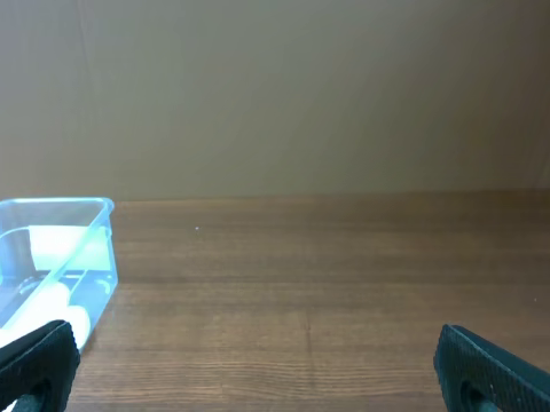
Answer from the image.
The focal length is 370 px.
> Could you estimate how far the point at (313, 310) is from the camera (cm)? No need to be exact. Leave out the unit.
38
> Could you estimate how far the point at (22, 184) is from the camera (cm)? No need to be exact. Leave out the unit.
59
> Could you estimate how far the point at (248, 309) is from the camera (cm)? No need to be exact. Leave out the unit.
38
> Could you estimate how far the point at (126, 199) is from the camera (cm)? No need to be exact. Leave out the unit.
62
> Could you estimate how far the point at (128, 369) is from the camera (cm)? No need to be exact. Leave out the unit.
31
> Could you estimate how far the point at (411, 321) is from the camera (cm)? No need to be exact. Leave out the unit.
37
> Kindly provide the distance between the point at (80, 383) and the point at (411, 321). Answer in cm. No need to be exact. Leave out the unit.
30
